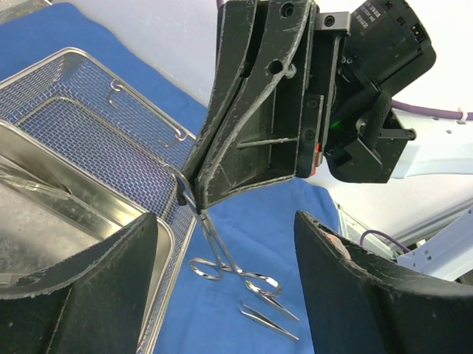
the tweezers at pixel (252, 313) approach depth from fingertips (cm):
5.6
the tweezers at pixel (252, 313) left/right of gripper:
right
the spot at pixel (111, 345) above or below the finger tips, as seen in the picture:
below
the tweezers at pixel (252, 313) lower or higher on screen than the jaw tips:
lower
